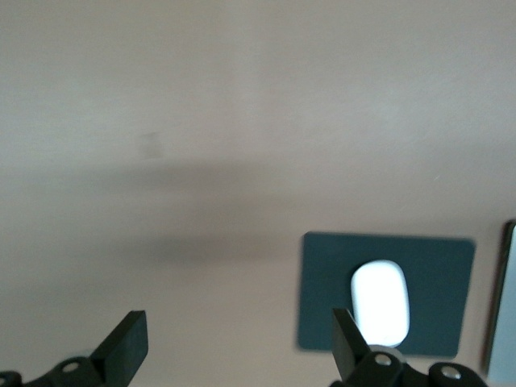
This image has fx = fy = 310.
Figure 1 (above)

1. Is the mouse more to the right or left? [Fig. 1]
right
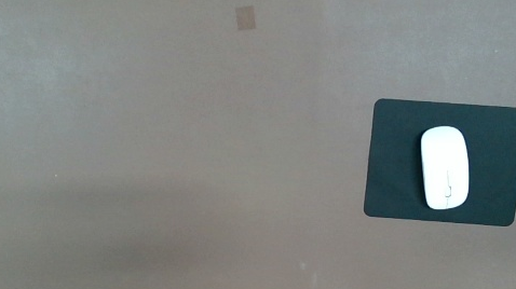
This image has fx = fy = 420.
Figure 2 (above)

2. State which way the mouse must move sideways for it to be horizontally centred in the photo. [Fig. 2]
left
